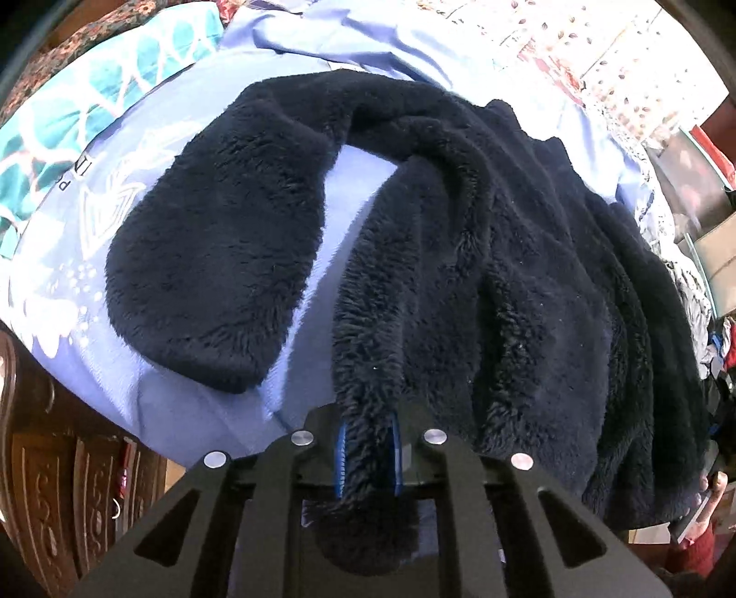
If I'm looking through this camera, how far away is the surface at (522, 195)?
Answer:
24.1 centimetres
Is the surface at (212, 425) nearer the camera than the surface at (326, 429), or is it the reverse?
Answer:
The surface at (326, 429)
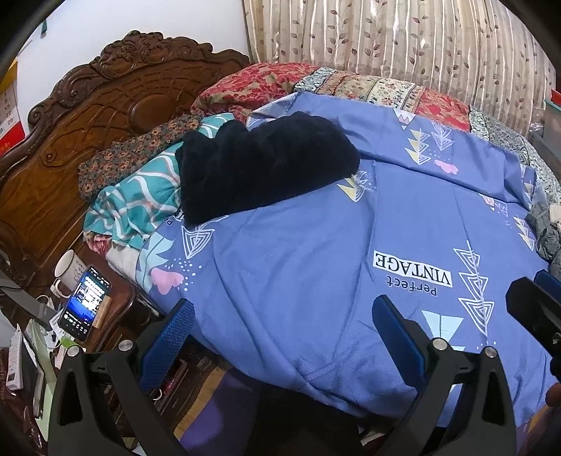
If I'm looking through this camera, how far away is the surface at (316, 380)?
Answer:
24.7 centimetres
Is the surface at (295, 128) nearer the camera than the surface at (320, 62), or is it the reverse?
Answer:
The surface at (295, 128)
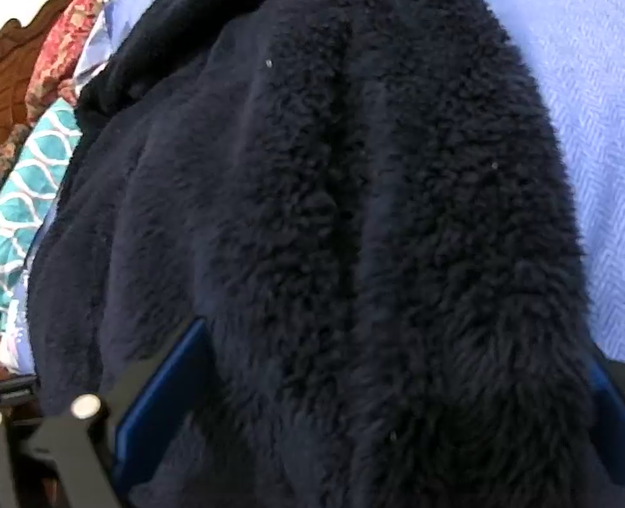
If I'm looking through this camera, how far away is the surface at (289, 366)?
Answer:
8.6 centimetres
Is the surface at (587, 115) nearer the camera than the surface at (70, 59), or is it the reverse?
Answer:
The surface at (587, 115)
